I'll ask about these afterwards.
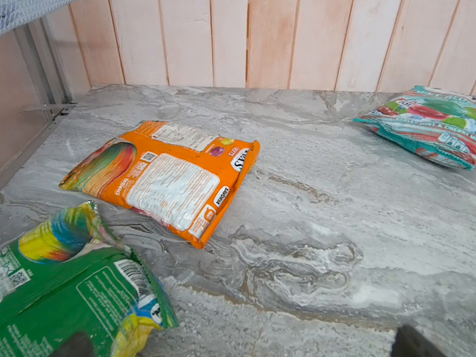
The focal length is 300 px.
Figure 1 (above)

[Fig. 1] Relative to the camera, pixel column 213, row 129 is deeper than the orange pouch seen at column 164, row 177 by 11.2 cm.
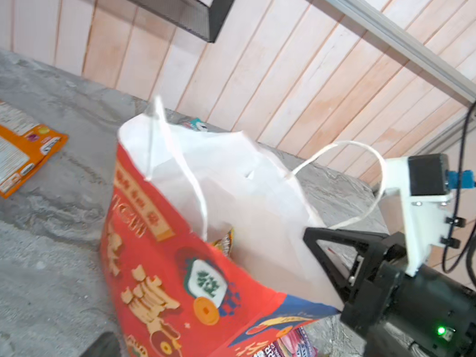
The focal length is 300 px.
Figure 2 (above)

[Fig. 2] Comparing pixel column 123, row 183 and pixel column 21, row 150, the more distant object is pixel column 21, row 150.
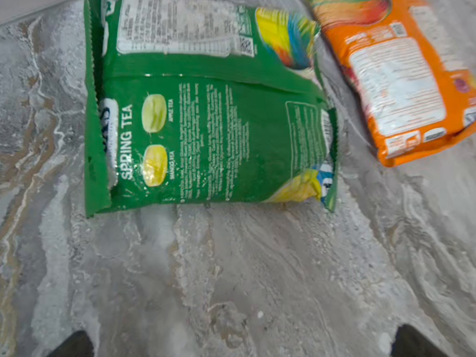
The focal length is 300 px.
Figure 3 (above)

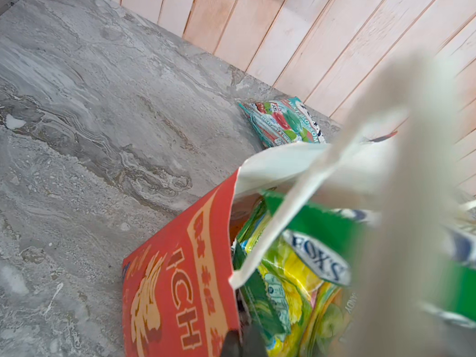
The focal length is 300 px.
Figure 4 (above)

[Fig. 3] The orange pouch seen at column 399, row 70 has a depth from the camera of 21.5 cm.
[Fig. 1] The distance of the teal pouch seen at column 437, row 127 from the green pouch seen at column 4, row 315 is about 40.7 cm.
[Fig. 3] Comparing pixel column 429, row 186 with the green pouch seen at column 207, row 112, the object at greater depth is pixel column 429, row 186.
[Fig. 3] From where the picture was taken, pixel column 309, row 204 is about 19.1 cm away.
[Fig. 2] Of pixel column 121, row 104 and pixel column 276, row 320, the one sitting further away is pixel column 121, row 104.
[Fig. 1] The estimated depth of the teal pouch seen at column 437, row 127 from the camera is 33.3 cm.
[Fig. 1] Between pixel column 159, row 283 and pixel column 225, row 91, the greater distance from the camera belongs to pixel column 225, row 91.
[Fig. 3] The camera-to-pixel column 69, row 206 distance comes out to 15.1 cm.
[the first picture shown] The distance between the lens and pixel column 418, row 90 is 40.7 cm.
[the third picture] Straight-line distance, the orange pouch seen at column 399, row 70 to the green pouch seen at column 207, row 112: 15.2 cm.
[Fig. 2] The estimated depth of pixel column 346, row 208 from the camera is 84.8 cm.
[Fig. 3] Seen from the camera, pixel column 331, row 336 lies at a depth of 16.6 cm.
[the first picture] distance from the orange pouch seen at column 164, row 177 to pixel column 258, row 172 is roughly 10.1 cm
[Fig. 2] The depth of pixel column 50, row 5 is 52.9 cm.
